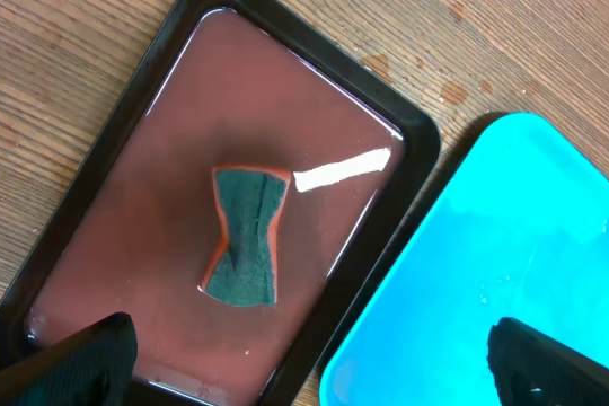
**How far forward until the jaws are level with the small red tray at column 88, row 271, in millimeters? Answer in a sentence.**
That'd be 128 mm.

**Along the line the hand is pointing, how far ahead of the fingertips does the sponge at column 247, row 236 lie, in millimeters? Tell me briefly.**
136 mm in the pointing direction.

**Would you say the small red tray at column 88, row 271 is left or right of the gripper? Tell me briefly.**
From what I can see, left.

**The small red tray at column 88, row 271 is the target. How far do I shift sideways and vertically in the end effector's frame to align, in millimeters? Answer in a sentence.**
Shift 151 mm to the left and 76 mm down.

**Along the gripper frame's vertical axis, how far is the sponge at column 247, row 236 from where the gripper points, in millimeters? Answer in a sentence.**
The gripper's vertical error to the sponge at column 247, row 236, expressed in its own frame, is 53 mm down.

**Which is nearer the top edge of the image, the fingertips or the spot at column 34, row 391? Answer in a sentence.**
The fingertips are closer to the top edge than the spot at column 34, row 391.

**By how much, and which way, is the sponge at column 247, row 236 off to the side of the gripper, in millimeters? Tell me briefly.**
43 mm to the left.

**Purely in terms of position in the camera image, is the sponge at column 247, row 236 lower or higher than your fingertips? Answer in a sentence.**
In the camera image, the sponge at column 247, row 236 appears higher than the fingertips.

